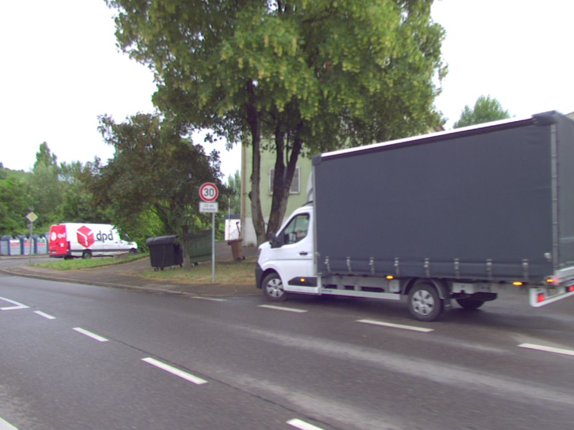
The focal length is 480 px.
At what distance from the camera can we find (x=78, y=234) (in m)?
34.9

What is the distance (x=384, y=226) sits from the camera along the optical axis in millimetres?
8973

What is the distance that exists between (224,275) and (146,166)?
237 inches

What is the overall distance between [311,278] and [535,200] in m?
5.06

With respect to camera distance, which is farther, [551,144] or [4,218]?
[4,218]

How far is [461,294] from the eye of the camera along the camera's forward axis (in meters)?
8.63

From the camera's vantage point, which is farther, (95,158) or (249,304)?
(95,158)

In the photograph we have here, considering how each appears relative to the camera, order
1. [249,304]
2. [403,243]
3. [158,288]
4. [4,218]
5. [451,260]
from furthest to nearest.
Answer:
[4,218], [158,288], [249,304], [403,243], [451,260]

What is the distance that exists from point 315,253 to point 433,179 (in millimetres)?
3150

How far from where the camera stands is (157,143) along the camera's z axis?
19.2m

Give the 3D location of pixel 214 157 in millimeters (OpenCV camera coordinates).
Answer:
(-3036, -2359, 20921)

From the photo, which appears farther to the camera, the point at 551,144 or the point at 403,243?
the point at 403,243

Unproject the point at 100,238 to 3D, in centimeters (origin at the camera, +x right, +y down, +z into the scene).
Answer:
(-1362, 176, 3640)

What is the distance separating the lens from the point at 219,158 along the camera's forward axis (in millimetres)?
21033

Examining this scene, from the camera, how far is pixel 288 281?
440 inches

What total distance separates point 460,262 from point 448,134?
2081 mm

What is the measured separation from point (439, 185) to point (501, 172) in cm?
111

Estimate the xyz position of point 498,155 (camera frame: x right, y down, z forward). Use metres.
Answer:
(3.29, -0.90, 7.35)

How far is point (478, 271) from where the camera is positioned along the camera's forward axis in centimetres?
753

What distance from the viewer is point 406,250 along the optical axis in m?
8.61

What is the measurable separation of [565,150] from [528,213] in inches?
40.3

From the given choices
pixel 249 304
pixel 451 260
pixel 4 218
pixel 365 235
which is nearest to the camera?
pixel 451 260

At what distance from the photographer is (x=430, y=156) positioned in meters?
8.24
